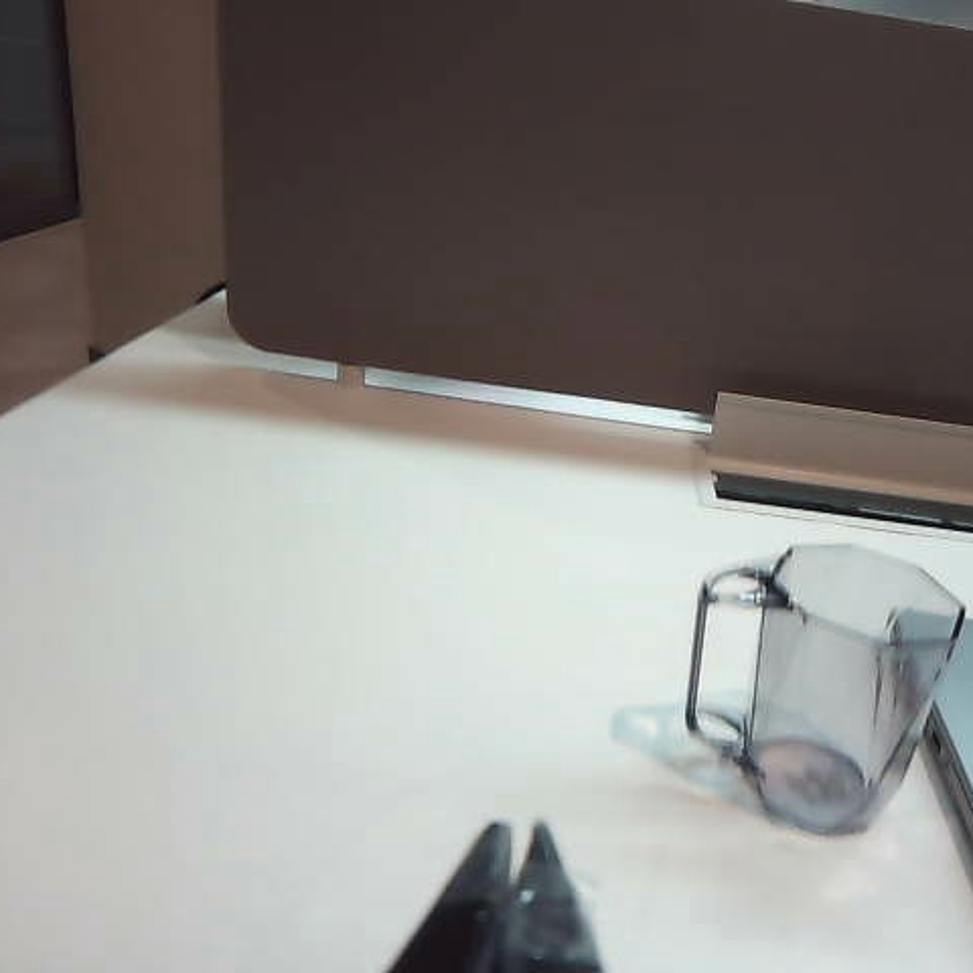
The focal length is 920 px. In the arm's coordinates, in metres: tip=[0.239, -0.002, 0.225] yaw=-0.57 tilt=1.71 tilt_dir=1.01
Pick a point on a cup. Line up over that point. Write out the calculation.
Cup: at (840, 688)
Where the gripper would land: below the image
Offset right in the image ≈ 0.114 m
Offset up in the image ≈ 0.237 m
Image right, in the arm's axes = (cos(yaw), sin(yaw)) = (cos(-0.57), sin(-0.57)) = (0.842, -0.540)
Image up, in the arm's axes = (-sin(yaw), cos(yaw)) = (0.540, 0.842)
Move = offset right · image right + offset up · image up = 0.114 · (0.842, -0.540) + 0.237 · (0.540, 0.842) = (0.224, 0.138) m
Target = tip + move = (0.239, -0.002) + (0.224, 0.138) = (0.463, 0.136) m
Distance to move = √(0.224² + 0.138²) = 0.263 m
Already lined up (within 0.02 m)? 0.263 ≥ 0.02, so no
